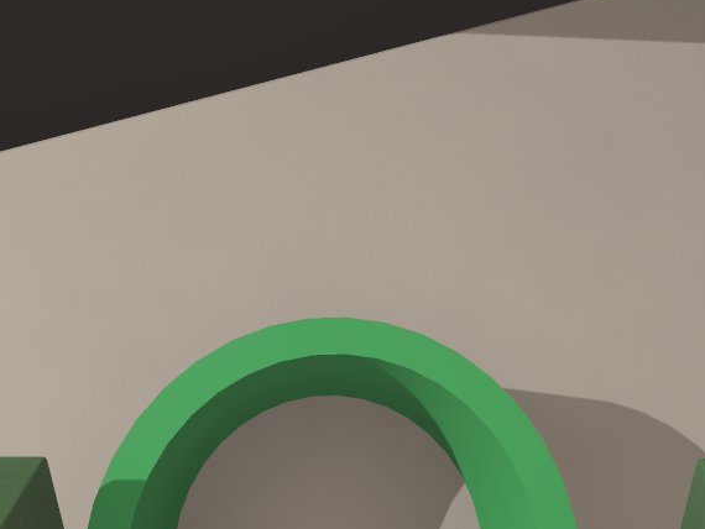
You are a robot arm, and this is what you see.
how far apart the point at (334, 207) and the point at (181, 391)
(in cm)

8.5 cm

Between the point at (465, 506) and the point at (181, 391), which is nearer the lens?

the point at (181, 391)

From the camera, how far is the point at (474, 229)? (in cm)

20.7 cm

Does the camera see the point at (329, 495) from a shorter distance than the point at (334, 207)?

yes

